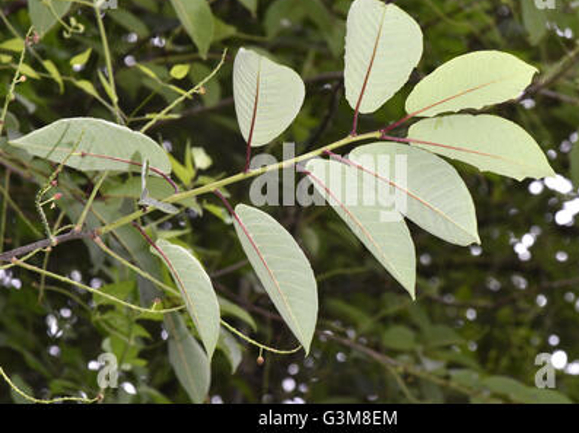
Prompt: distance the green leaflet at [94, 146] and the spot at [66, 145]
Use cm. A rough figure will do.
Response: 2 cm or so.

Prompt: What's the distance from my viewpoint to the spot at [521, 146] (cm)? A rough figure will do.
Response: The depth is 71 cm.

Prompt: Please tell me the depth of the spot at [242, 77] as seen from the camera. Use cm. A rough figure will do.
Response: Approximately 71 cm.

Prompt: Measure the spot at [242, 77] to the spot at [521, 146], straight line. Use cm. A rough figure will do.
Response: Close to 16 cm.

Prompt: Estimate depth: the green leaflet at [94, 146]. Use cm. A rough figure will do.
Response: Its depth is about 73 cm.

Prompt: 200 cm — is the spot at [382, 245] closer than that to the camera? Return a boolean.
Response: True

